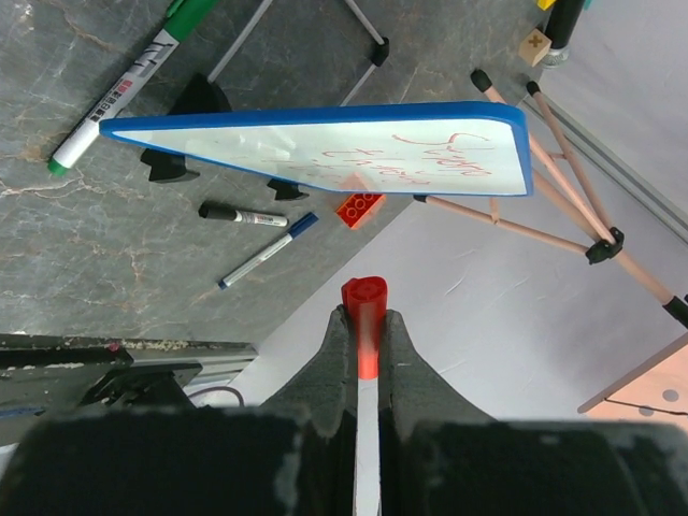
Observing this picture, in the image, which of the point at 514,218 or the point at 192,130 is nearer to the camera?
the point at 192,130

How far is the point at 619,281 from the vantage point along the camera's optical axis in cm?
77.8

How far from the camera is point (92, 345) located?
456 mm

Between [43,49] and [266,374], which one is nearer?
[43,49]

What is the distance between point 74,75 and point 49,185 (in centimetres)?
7.3

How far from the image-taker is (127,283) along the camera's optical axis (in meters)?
0.411

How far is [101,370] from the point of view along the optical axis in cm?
49.7

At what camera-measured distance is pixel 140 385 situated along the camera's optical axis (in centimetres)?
57.2

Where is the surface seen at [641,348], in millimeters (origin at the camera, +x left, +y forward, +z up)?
(-508, 756, -155)

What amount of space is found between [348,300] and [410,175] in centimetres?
22.8

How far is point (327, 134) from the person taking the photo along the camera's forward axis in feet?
0.696

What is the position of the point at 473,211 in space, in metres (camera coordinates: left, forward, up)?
(-0.218, 0.769, 0.079)

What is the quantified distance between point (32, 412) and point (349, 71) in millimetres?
433

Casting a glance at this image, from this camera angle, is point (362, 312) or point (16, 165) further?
point (16, 165)

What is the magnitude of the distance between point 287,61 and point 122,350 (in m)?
0.348

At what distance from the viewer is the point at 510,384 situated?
791 millimetres

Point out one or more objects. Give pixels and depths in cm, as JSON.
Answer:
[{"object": "red brick", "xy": [357, 206], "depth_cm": 61.4}, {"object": "red marker cap", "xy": [364, 290], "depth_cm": 12.8}, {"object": "green marker", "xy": [128, 86], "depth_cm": 25.3}]

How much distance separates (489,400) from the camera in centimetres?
79.4
